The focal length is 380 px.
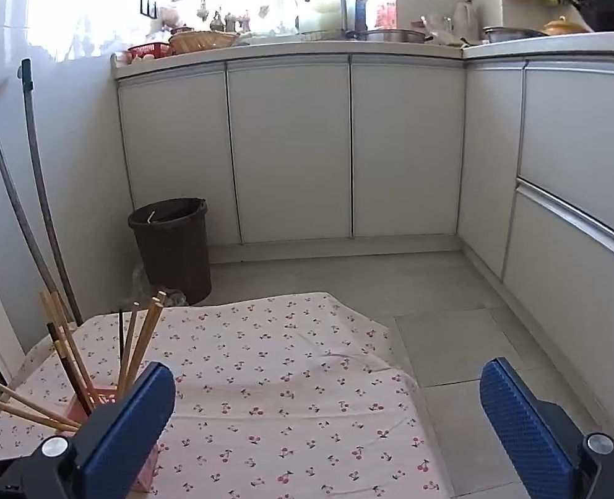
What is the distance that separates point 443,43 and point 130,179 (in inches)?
50.81

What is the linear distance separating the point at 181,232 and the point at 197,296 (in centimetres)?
22.5

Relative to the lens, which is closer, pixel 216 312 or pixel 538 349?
pixel 216 312

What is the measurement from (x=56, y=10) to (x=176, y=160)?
26.29 inches

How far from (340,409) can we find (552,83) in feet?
2.611

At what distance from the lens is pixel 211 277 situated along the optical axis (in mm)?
1321

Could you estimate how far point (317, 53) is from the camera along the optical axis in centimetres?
110.3

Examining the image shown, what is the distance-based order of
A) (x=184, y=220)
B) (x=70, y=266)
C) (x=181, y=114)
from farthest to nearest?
(x=181, y=114) > (x=184, y=220) > (x=70, y=266)

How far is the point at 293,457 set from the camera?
378 millimetres

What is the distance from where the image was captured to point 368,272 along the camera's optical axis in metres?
1.313

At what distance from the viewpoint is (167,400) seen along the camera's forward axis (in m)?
0.100

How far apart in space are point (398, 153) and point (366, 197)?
19.0 cm

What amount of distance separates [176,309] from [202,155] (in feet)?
2.342

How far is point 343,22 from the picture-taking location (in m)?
1.402

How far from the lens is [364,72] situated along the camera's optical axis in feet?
3.706

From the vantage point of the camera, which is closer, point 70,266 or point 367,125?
point 70,266

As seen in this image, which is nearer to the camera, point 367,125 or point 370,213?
point 367,125

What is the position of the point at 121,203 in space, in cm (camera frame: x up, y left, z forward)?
(16.0, 63.8, 119.9)

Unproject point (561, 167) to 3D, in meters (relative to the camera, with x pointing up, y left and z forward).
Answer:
(0.185, -0.553, 0.687)

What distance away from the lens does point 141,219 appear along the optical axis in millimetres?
1161

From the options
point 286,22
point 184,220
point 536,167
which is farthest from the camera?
point 286,22

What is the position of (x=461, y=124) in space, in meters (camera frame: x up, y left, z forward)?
(0.436, -0.526, 1.190)

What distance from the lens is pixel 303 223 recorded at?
134.2 centimetres
